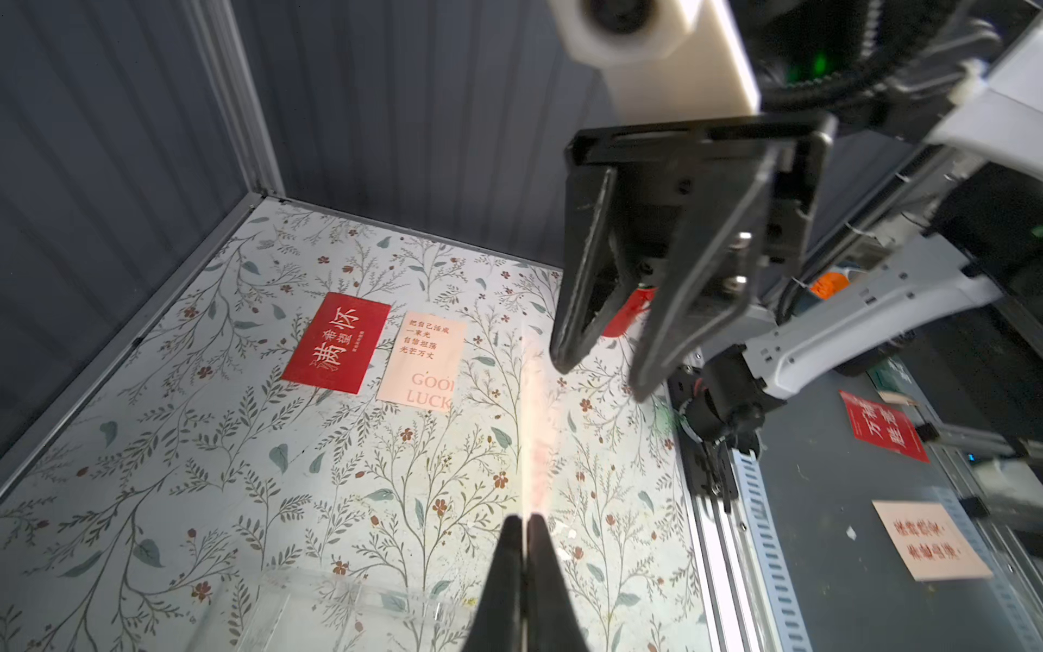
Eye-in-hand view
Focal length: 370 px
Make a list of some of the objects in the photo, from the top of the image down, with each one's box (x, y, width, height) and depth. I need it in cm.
red card: [281, 293, 109, 101], 49.2 cm
pink card: [377, 312, 90, 100], 50.5 cm
red card: [840, 391, 89, 72], 66.8 cm
pink card: [873, 501, 119, 80], 54.8 cm
clear plastic box: [189, 569, 285, 83], 33.8 cm

